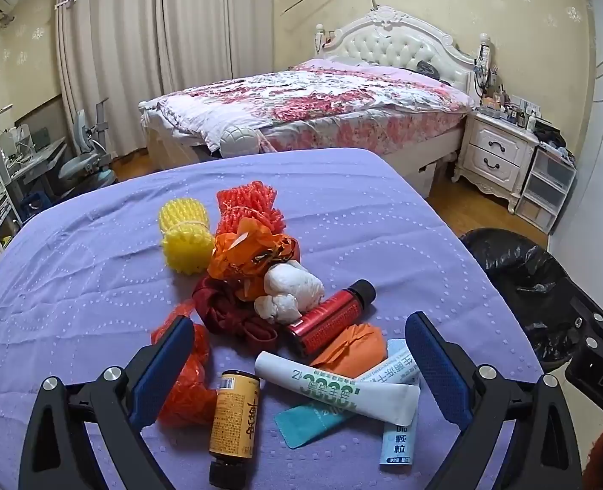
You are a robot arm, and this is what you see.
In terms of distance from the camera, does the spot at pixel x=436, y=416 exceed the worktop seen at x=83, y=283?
No.

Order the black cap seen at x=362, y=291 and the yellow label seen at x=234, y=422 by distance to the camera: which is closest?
yellow label

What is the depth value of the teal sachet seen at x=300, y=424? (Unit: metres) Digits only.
0.122

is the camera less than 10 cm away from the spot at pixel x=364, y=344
No.

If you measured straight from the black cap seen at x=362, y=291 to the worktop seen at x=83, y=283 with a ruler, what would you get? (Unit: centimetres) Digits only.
27.5

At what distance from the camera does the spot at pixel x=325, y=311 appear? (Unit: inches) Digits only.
6.3

